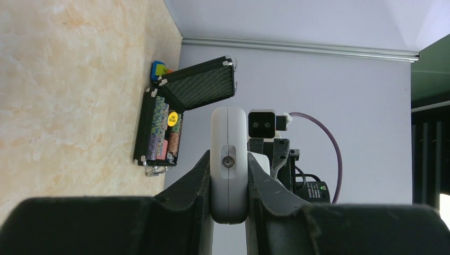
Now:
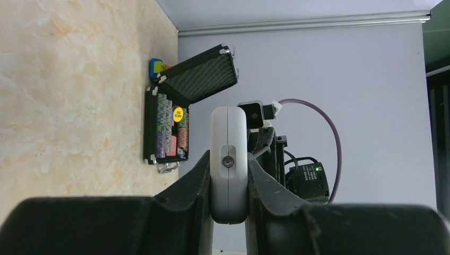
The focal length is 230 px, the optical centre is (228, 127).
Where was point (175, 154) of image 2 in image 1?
[165, 158]
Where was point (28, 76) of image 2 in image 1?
[35, 61]
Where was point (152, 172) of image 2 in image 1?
[140, 174]
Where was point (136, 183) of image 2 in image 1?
[123, 182]
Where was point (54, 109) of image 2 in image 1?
[56, 97]
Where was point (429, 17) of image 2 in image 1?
[417, 58]
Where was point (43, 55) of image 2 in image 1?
[54, 42]
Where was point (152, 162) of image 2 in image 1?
[141, 163]
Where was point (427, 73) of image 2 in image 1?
[412, 109]
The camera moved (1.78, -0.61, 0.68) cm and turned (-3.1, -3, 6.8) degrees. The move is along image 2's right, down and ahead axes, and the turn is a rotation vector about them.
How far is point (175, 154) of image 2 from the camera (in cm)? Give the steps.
Match in image 1: (165, 158)
Lens distortion: small
With the camera's turn undone = (165, 158) rotated by (3.1, 3, -6.8) degrees = (181, 152)
Parallax in x = 181 - 175 = 6 px, too small to triangulate
Depth ≈ 77.7 cm
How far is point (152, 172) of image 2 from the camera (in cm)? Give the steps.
Match in image 1: (140, 174)
Lens distortion: small
With the camera's turn undone = (140, 174) rotated by (3.1, 3, -6.8) degrees = (160, 170)
Parallax in x = 160 - 152 = 8 px, too small to triangulate
Depth ≈ 64.7 cm
